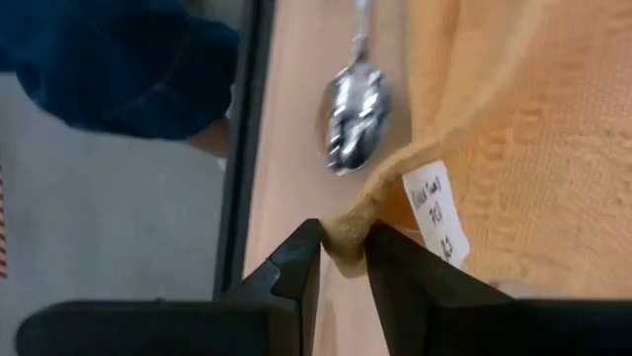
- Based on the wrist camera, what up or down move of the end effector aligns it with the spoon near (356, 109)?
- Up 1.3 inches.
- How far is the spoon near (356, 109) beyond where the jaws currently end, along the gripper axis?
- About 2.0 inches.
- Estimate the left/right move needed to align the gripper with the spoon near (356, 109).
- Right 0.3 inches.
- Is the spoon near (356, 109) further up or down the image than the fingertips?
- Up.
